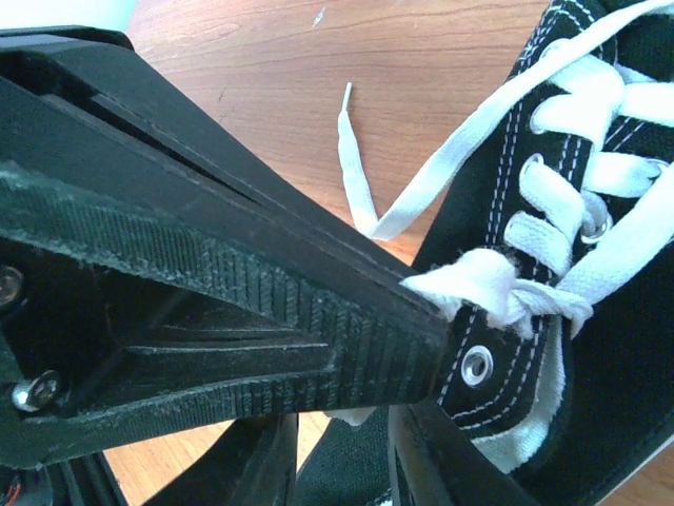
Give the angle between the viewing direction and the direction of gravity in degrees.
43
